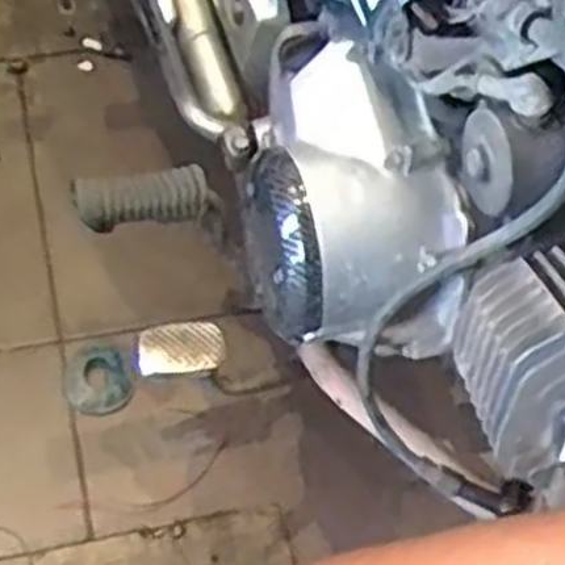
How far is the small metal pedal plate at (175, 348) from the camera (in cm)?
61.5
